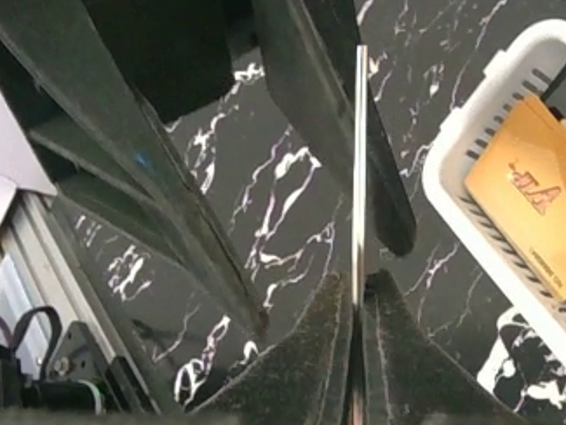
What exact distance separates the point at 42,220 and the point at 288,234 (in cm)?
38.8

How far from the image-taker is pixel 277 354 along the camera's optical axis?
10.0 centimetres

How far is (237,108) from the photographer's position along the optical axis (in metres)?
0.589

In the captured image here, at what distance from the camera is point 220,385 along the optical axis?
524mm

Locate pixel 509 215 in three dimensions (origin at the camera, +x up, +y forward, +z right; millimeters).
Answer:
(-1, 351, 108)

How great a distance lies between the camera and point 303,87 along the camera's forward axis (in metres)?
0.191

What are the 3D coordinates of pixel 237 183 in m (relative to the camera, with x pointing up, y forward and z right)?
(0.022, 0.564, -0.032)

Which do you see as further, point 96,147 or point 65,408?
point 65,408

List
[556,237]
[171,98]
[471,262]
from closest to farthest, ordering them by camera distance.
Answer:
[171,98]
[556,237]
[471,262]

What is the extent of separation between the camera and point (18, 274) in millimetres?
817

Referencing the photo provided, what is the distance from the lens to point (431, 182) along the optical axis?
1.213 feet

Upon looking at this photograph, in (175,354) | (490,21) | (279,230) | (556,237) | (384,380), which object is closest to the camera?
(384,380)

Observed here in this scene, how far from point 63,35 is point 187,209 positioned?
0.045m

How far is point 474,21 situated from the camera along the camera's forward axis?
42.6 centimetres

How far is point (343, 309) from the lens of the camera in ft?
0.392

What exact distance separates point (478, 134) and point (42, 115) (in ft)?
0.758

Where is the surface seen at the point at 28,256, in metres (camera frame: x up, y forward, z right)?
(-0.045, 0.807, -0.257)

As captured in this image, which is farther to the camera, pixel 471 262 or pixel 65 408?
pixel 65 408

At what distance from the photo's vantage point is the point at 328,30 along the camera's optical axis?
0.578 feet

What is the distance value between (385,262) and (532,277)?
4.53 inches

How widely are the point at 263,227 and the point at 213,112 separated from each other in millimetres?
130

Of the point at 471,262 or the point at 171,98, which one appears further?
the point at 471,262

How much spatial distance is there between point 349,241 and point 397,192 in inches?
11.13
